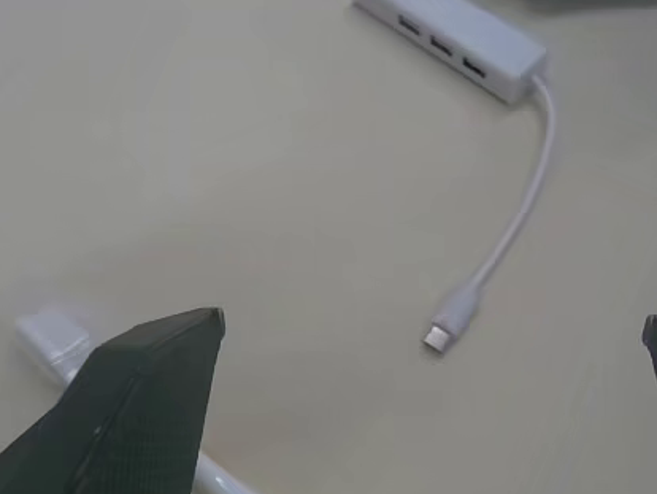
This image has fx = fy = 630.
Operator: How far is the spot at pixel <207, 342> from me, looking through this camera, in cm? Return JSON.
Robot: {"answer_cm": 9.7}
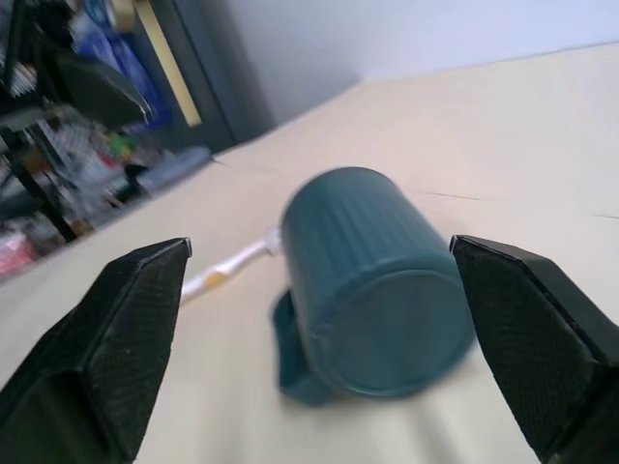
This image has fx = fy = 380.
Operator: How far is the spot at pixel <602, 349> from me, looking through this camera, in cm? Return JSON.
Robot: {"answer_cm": 5.6}
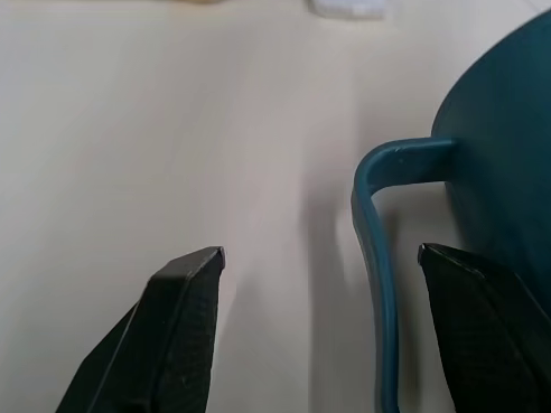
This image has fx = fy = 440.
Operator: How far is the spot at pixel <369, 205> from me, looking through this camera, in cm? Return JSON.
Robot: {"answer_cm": 9.9}
